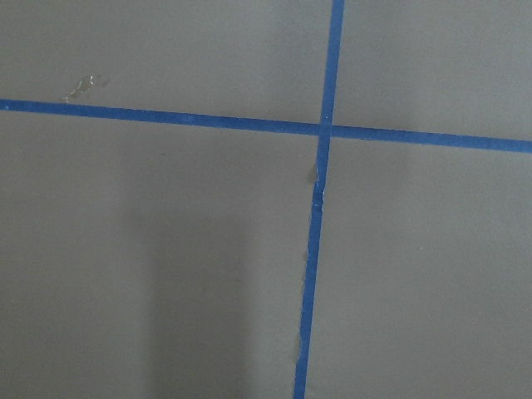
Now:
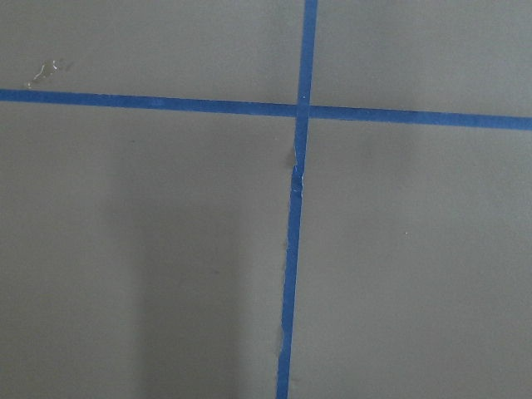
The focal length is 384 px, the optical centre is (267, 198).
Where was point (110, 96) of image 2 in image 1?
[143, 111]
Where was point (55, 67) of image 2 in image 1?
[92, 83]
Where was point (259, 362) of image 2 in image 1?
[278, 368]
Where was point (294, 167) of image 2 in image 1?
[316, 183]
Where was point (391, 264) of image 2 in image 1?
[406, 277]
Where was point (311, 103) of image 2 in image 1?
[333, 123]
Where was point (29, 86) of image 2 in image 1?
[67, 100]
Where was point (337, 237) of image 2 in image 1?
[355, 250]
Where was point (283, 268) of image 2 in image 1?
[303, 279]
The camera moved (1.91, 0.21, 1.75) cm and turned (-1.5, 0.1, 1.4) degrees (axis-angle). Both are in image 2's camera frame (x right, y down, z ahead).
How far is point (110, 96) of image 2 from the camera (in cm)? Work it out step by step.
Same point in image 1: (143, 111)
Lens distortion: small
Corrected for the turn = (143, 111) rotated by (1.5, -0.1, -1.4) degrees = (139, 103)
Shift in x = 139 - 110 = 29 px
Pixels from centre = 139 - 267 = -128 px
Depth = (focal length * move right - pixels from centre * move ahead) / shift = (384 * 1.91 - (-128) * 1.75) / 29 = (733.44 - (-224)) / 29 = 957.44 / 29 = 33.0 cm
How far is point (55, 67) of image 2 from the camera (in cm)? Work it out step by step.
Same point in image 1: (92, 83)
Lens distortion: small
Corrected for the turn = (92, 83) rotated by (1.5, -0.1, -1.4) degrees = (87, 76)
Shift in x = 87 - 55 = 32 px
Pixels from centre = 87 - 267 = -180 px
Depth = (focal length * move right - pixels from centre * move ahead) / shift = (384 * 1.91 - (-180) * 1.75) / 32 = (733.44 - (-315)) / 32 = 1048.44 / 32 = 32.8 cm
